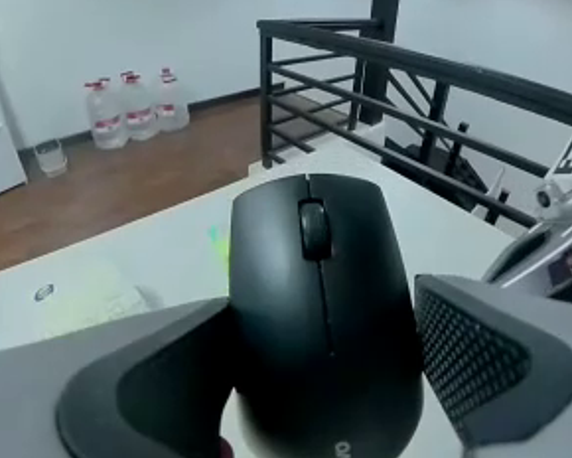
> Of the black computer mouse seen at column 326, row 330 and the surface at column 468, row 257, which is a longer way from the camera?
The surface at column 468, row 257
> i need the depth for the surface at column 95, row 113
78 inches
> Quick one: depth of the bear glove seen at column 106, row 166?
No bear glove in view, so I can't say.
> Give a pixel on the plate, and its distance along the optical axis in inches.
I can't find the plate in this picture.
